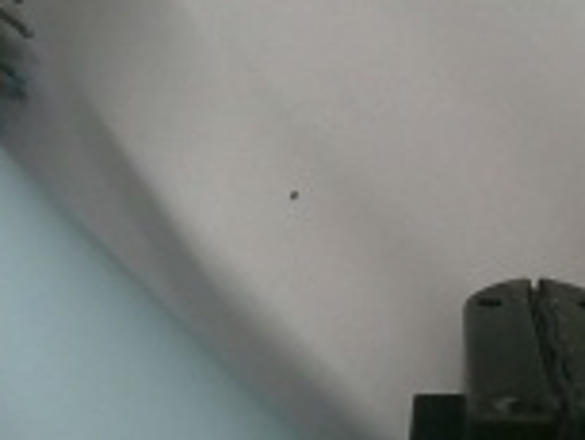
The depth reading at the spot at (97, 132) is 131 mm.
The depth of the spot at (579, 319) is 85 mm.
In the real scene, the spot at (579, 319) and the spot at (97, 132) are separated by 78 mm, point to point.
